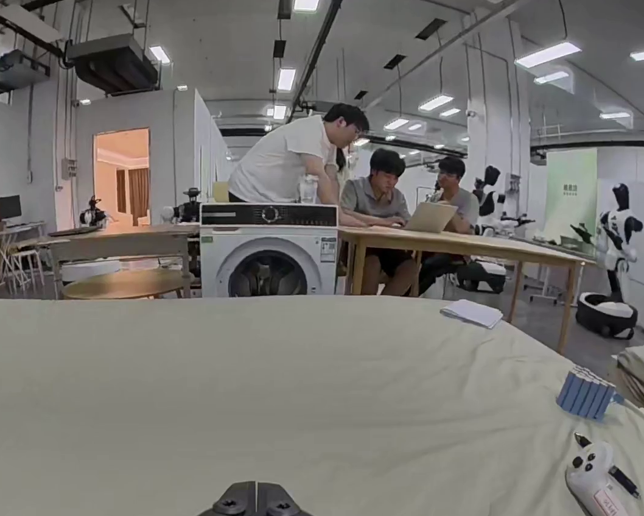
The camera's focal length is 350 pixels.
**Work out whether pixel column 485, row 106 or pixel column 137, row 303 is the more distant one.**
pixel column 485, row 106

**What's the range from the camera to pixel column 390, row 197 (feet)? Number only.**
7.7

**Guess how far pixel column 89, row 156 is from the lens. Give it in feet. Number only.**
17.3

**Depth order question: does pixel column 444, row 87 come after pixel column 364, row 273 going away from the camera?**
Yes

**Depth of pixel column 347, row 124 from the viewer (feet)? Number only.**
6.0

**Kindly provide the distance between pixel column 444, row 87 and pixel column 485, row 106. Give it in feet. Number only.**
4.7

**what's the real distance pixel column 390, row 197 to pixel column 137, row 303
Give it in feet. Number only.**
6.1

